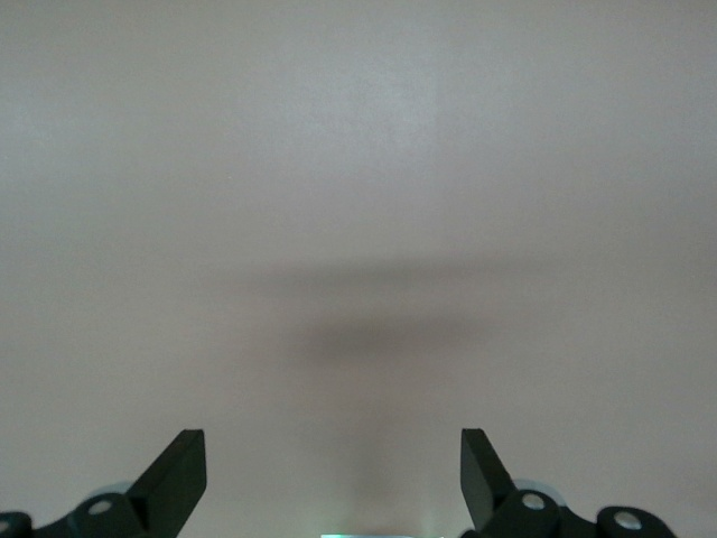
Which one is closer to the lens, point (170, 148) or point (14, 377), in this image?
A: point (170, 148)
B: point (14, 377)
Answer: A
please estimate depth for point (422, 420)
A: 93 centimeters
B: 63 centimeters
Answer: B
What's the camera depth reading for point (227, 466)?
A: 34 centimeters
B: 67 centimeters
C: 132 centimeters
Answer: B
